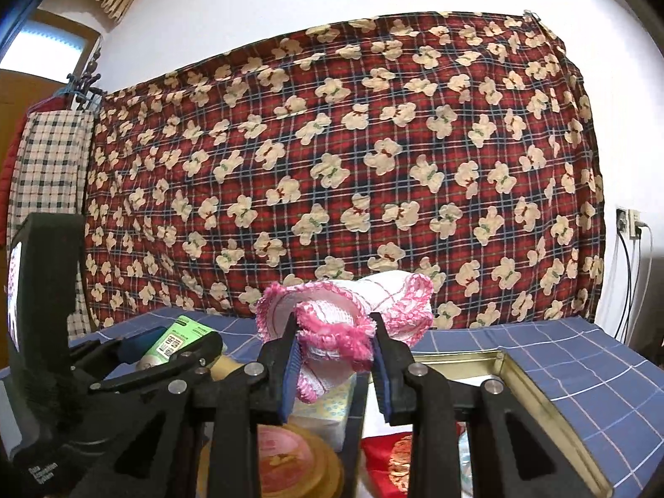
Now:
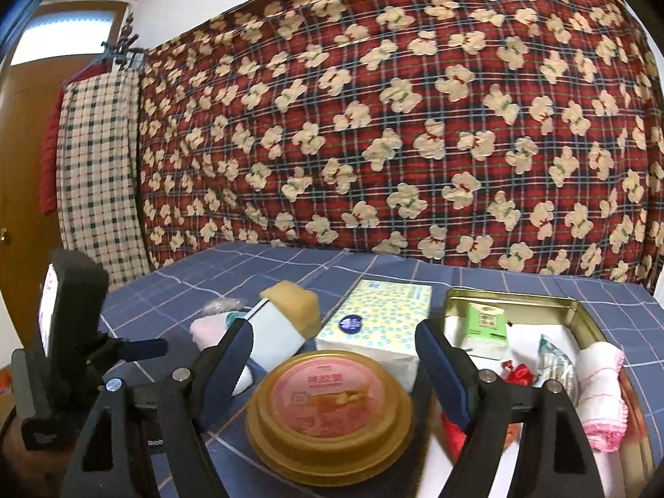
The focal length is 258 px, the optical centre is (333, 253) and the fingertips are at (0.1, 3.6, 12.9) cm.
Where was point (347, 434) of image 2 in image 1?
[283, 489]
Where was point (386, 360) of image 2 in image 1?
[313, 426]
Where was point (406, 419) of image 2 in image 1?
[335, 476]
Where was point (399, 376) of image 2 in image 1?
[326, 439]
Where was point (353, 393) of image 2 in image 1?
[285, 456]
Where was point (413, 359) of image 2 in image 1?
[339, 424]
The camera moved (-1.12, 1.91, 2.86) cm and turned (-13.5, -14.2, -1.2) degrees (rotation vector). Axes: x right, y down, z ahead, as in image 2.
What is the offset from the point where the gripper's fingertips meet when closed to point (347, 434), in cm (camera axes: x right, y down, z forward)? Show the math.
In image 1: (283, 489)
Lens distortion: too large to triangulate
Estimated depth ≈ 12.1 cm
Right of the camera ≈ 0.8 cm
Down from the camera ≈ 10.3 cm
From the fingertips = (right, down, depth) − fingertips = (0.8, 10.3, 12.1) − (0.1, 3.6, 12.9) = (0.7, 6.7, -0.8) cm
Would closing now pinch that exact spot? no
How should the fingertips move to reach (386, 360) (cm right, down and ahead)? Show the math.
In image 1: (313, 426)
Lens distortion: too large to triangulate
Estimated depth ≈ 19.9 cm
Right of the camera ≈ 4.5 cm
Down from the camera ≈ 9.0 cm
From the fingertips = (right, down, depth) − fingertips = (4.5, 9.0, 19.9) − (0.1, 3.6, 12.9) = (4.4, 5.4, 7.0) cm
Would closing now pinch that exact spot? no
